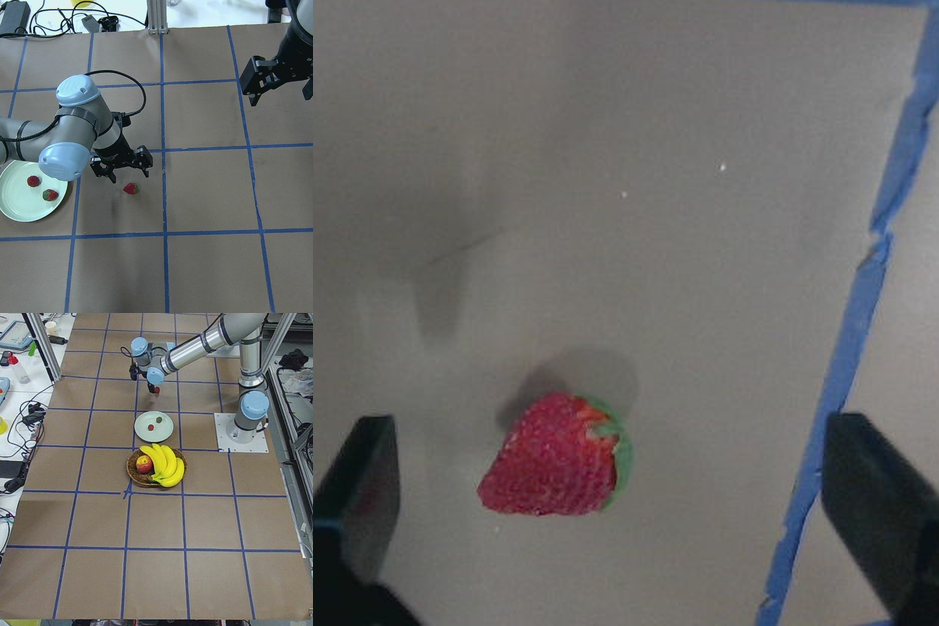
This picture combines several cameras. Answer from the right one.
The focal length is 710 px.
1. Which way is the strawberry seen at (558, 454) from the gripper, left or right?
left
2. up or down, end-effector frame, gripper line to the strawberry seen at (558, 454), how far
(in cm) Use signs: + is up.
-1.0
